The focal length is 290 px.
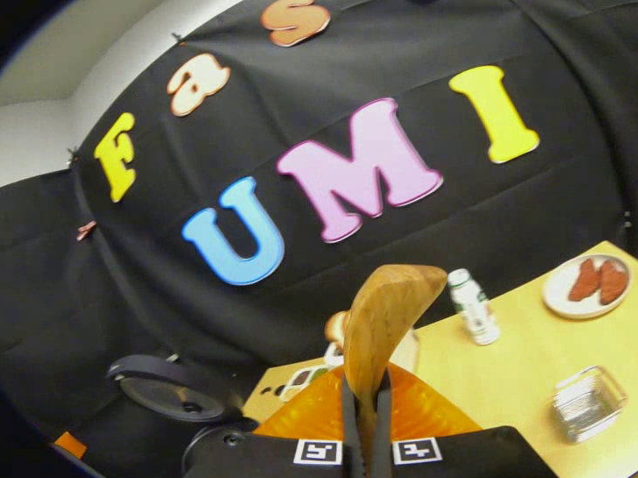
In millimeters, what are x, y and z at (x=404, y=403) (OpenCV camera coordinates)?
(30, 72, 88)

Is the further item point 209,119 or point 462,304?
point 209,119

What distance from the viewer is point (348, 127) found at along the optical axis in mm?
693

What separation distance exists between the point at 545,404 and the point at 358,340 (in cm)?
43.6

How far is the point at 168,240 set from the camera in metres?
0.931

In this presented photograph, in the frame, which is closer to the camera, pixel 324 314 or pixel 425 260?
pixel 425 260

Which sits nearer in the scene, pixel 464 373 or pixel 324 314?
pixel 464 373

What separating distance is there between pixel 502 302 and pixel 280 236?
2.113ft

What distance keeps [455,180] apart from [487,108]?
252 mm

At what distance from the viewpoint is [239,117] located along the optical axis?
771 mm

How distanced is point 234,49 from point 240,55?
0.167 ft

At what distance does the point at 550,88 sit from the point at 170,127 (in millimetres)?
1242

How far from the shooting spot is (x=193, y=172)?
854 mm

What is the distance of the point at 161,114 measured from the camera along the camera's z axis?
33.15 inches

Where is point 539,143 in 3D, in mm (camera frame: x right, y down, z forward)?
(585, -303, 552)

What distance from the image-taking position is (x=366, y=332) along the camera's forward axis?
0.100m

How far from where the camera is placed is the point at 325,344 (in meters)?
0.895

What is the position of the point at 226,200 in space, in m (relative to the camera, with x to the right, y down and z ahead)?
(-0.292, -0.135, 0.848)

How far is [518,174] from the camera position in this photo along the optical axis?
1.954 ft

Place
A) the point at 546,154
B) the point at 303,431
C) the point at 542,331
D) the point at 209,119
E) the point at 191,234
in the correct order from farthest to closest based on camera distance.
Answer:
the point at 191,234
the point at 209,119
the point at 546,154
the point at 542,331
the point at 303,431

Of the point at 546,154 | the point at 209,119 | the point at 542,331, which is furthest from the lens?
the point at 209,119

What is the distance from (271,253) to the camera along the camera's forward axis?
33.57 inches

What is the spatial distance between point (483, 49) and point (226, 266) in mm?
1107
